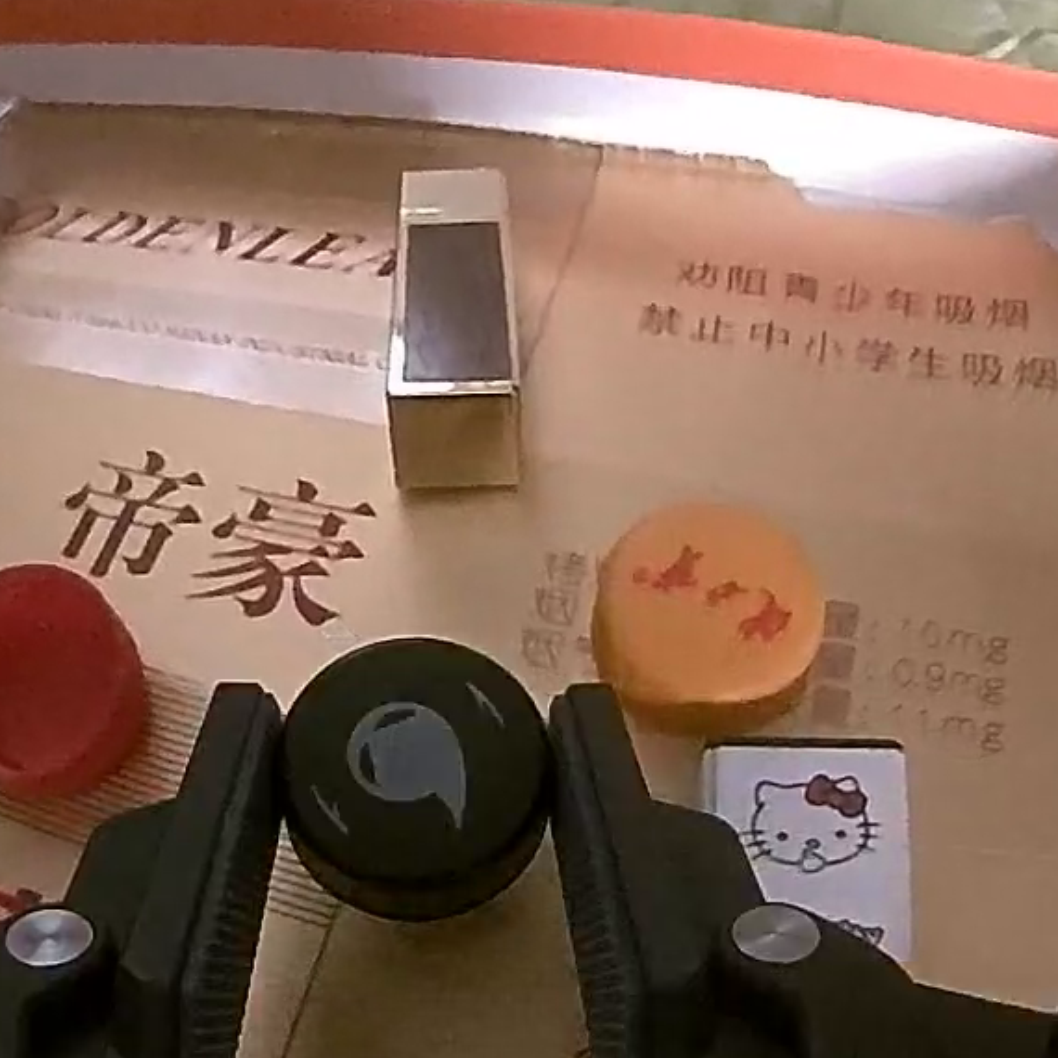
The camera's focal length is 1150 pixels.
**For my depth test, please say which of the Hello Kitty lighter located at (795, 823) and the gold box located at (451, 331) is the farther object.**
The gold box, by depth.

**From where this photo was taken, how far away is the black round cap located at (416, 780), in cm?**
Estimated at 11.3 cm.

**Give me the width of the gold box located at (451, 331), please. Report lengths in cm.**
Probably around 1.8 cm.

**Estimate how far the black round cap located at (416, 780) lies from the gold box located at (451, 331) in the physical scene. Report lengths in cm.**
Around 7.0 cm, point to point.

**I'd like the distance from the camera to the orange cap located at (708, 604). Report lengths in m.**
0.136 m, roughly.

